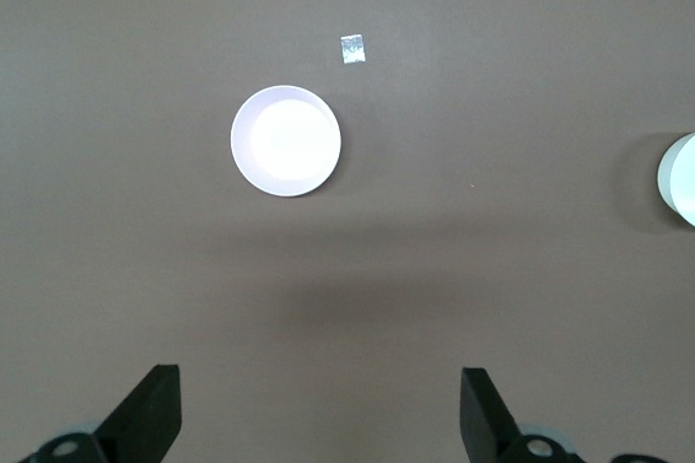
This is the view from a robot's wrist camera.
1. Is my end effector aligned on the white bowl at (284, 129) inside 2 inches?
No
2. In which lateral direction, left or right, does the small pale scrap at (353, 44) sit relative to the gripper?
right
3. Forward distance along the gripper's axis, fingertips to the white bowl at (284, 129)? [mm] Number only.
398
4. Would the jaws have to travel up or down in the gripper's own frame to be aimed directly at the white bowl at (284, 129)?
up
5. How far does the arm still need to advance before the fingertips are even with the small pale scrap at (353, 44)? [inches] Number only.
15.4
